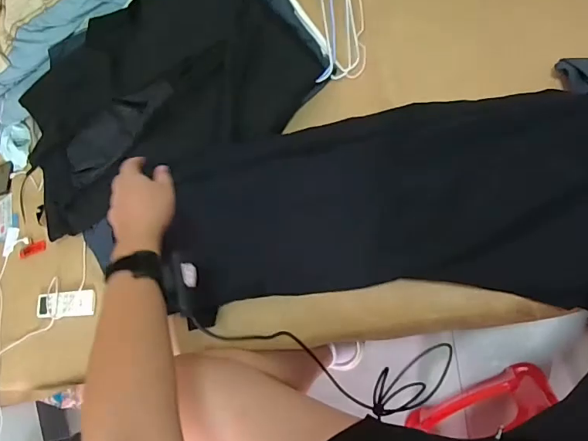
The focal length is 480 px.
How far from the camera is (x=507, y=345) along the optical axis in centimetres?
90.8

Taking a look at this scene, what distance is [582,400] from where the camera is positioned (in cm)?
47.5

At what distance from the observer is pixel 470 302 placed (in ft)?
1.937

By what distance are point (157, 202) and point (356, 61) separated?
14.31 inches

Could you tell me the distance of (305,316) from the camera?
669 millimetres

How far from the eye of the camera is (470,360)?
94.6cm

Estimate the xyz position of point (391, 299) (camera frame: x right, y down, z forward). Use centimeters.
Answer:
(13.3, 10.8, 62.8)

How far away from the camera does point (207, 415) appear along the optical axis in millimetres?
537

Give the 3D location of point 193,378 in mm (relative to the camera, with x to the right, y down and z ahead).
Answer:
(-137, 191, 577)

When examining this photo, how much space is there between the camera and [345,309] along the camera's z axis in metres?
0.654

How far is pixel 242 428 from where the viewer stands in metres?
0.525

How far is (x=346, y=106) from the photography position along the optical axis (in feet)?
2.231

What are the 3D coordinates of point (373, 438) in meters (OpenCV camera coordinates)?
(0.088, 0.263, 0.525)
